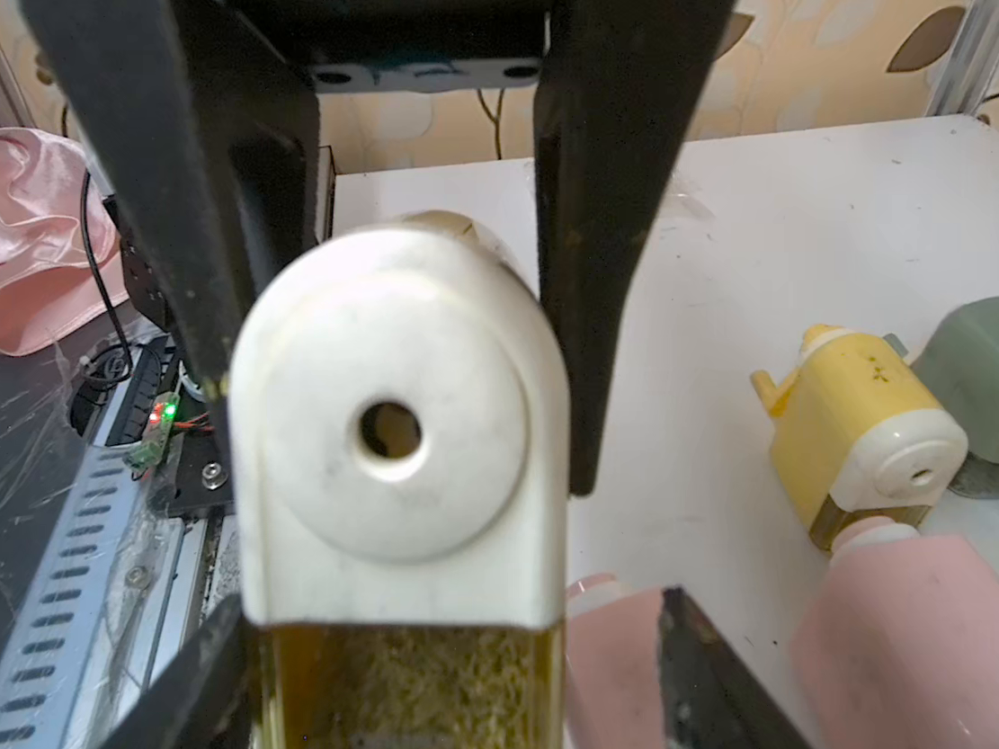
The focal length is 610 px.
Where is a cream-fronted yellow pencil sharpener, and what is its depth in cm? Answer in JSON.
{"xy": [871, 446], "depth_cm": 26.1}
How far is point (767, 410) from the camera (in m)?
0.35
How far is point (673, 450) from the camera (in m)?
0.35
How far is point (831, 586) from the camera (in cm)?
22.4
